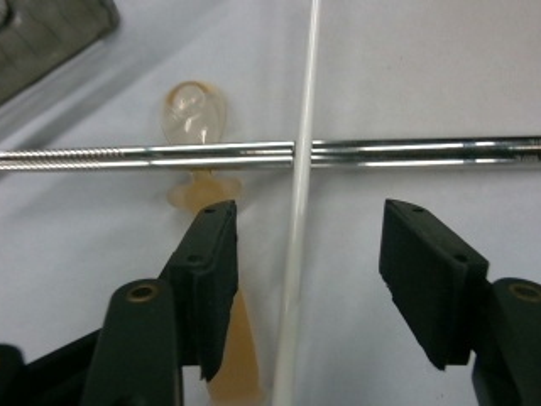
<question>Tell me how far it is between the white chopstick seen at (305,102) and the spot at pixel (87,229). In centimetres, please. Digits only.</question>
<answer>10.3</answer>
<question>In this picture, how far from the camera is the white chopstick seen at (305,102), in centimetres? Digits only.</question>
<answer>15.9</answer>
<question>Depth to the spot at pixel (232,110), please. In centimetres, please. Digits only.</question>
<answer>15.9</answer>
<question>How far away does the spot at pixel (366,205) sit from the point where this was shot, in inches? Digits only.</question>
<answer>6.0</answer>
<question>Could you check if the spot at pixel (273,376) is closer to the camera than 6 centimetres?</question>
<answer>No</answer>
